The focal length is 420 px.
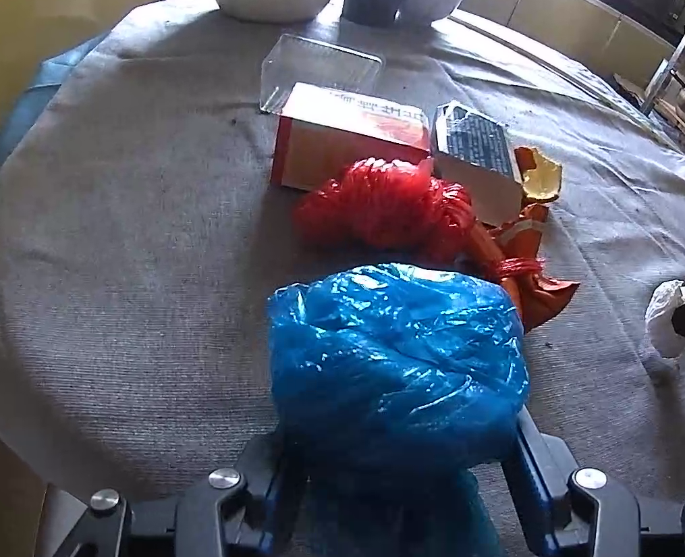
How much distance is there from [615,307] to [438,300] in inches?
7.67

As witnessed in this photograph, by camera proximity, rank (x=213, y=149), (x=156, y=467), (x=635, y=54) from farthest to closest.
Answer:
(x=635, y=54)
(x=213, y=149)
(x=156, y=467)

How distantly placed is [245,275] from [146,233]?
0.061m

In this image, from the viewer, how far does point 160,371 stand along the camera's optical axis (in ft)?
0.511

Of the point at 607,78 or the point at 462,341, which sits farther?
the point at 607,78

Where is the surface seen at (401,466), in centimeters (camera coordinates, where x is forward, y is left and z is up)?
(8.5, -1.2, -4.2)

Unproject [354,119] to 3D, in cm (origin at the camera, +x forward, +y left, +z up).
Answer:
(21.0, -0.5, 8.5)

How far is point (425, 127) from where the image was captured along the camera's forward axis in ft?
0.728

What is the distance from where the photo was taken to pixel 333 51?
0.263m

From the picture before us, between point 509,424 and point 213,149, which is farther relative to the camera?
point 213,149

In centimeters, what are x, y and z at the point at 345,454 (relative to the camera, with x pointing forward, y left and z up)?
(8.7, 0.0, -3.9)

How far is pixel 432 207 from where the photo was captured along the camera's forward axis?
0.187 m

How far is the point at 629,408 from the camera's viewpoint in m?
0.178

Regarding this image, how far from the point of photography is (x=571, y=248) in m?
0.252

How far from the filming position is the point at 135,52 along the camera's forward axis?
32.9cm

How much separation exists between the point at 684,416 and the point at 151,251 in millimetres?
319

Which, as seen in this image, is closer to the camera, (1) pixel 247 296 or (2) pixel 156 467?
(2) pixel 156 467

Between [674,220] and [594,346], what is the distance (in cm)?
25.3

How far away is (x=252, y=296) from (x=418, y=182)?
92 millimetres

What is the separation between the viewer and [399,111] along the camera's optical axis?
0.227m

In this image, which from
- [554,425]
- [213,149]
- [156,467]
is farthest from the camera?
[213,149]

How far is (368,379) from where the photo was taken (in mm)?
86

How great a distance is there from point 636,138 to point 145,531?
634 mm
